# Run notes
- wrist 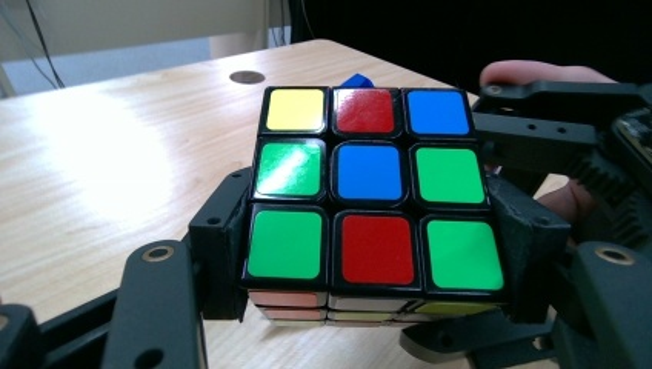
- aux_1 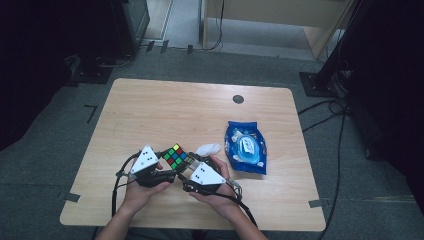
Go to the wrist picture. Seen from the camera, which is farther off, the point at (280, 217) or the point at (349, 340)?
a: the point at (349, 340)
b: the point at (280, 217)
a: the point at (349, 340)
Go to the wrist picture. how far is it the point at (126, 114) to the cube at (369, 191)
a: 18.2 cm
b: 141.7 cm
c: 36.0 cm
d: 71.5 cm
c: 36.0 cm
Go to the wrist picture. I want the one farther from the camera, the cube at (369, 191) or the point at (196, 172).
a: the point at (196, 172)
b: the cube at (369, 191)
a: the point at (196, 172)
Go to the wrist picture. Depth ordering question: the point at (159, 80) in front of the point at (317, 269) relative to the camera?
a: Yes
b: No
b: No
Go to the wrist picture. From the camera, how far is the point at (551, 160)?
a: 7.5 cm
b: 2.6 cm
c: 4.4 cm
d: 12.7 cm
d: 12.7 cm
